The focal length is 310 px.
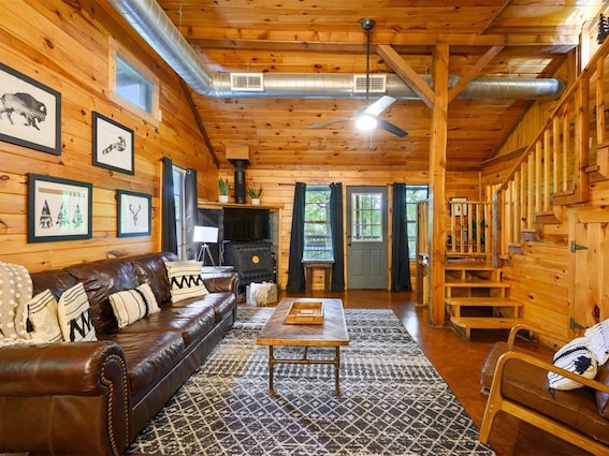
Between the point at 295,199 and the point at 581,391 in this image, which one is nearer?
the point at 581,391

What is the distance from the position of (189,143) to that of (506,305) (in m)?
4.96

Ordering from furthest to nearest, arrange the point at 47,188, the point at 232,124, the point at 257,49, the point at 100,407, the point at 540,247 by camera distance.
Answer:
the point at 232,124, the point at 257,49, the point at 540,247, the point at 47,188, the point at 100,407

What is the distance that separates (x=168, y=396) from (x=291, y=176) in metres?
4.61

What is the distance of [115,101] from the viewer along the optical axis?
321cm

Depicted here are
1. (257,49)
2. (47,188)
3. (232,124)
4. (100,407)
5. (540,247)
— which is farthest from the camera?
(232,124)

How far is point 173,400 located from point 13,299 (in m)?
1.17

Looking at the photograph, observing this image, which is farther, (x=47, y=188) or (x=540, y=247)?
(x=540, y=247)

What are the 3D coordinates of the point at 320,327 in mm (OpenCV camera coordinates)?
(130, 778, 2428)

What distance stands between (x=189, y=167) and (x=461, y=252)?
4269 millimetres

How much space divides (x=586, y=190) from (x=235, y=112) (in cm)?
463

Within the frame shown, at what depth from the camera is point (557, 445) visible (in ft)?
5.85

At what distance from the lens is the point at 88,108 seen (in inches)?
113

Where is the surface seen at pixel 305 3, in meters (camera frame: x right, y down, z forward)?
(0.02, -2.50, 3.47)

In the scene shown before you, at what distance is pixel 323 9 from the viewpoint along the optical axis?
351 cm

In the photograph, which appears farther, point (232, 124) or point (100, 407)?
point (232, 124)

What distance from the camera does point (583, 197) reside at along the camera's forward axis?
2683 mm

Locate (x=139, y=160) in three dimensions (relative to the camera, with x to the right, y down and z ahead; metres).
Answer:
(-1.87, -0.77, 3.63)

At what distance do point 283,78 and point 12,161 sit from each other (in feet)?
9.66

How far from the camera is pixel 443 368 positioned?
2.72 metres

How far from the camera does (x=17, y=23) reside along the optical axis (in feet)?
7.23

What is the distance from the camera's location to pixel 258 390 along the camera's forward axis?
2391 mm

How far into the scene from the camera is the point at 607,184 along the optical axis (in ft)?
8.24
